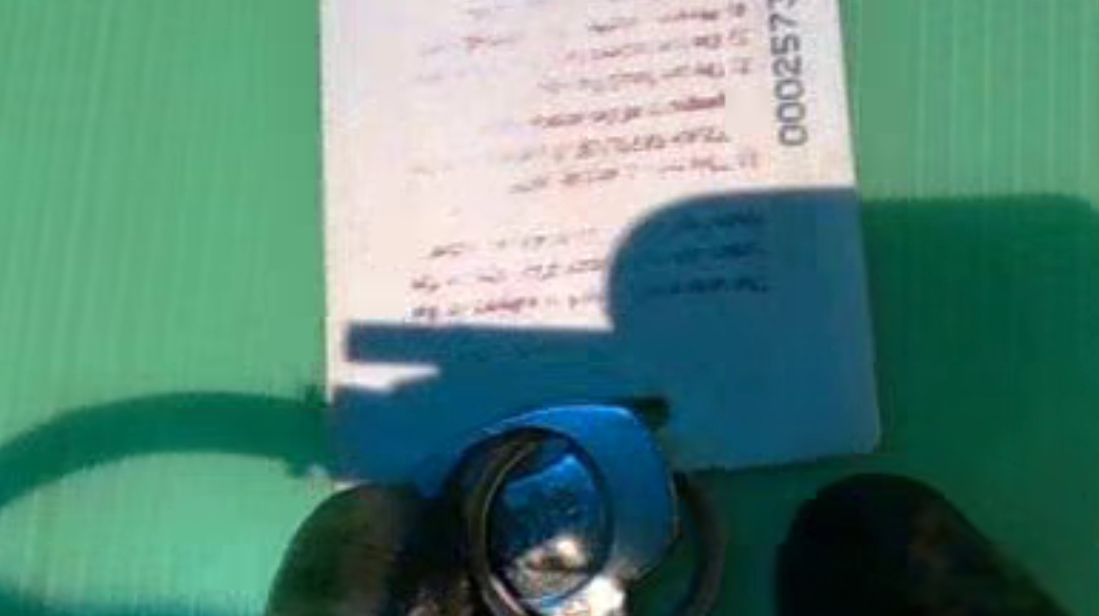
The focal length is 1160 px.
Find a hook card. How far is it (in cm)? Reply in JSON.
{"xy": [583, 129], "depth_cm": 11.4}
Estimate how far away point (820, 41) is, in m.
0.113
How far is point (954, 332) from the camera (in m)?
0.109
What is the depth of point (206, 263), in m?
0.118
